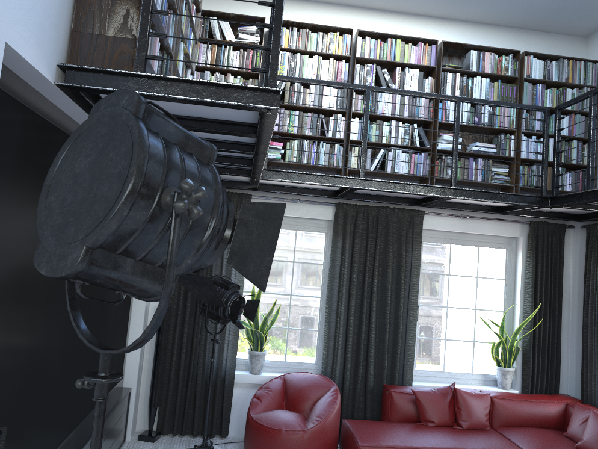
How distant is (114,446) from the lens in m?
4.47

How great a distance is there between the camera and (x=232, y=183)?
538cm

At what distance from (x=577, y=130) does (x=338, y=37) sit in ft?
8.87

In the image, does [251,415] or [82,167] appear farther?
[251,415]

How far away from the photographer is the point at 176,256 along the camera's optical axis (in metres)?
0.96

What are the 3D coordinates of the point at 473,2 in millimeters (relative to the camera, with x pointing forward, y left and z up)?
(5362, -1781, 2272)

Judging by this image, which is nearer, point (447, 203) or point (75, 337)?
point (75, 337)

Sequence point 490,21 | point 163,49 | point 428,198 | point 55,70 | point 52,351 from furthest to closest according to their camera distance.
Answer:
point 490,21, point 428,198, point 163,49, point 52,351, point 55,70

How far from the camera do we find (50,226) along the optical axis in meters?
1.02

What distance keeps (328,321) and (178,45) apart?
3.07m

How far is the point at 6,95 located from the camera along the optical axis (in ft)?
6.71

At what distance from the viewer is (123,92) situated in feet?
3.39

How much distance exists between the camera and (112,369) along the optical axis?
4.44 m

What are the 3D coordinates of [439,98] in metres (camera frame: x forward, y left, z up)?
(4.75, -1.26, 1.13)

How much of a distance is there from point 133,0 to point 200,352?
3.62m

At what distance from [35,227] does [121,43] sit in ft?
3.08

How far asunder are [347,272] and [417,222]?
90cm

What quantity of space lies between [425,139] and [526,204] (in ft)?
3.93

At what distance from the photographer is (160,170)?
3.17ft

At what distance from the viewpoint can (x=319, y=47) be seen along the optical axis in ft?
17.5

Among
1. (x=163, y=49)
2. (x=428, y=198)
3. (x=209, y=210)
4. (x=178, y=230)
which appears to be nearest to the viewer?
(x=178, y=230)

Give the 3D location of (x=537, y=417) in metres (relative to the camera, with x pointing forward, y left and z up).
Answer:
(5.19, -2.29, -1.85)
